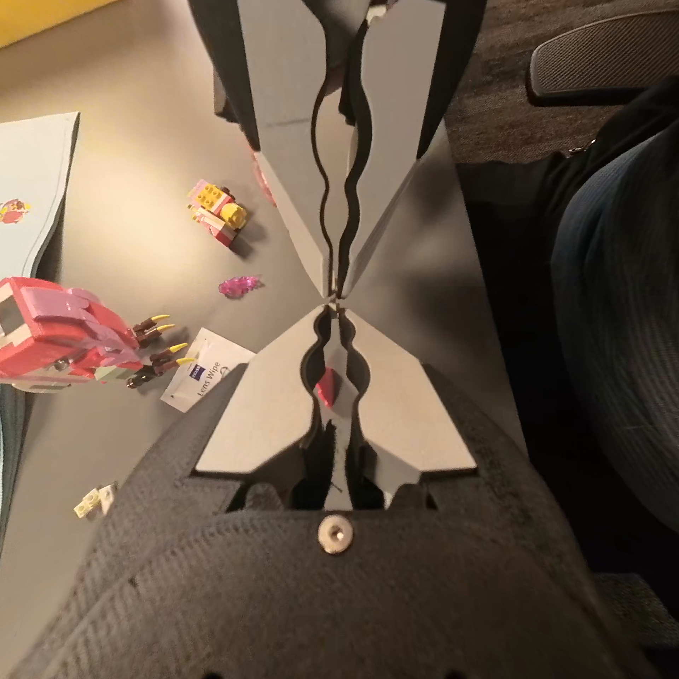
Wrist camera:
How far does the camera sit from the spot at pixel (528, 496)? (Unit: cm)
~6.0 cm

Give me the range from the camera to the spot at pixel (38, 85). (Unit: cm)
~26.9 cm

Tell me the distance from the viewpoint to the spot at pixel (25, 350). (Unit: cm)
~11.4 cm

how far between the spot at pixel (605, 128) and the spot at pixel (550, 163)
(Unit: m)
~0.057 m

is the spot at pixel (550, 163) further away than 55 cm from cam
no

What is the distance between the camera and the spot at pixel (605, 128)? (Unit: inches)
~10.7 in

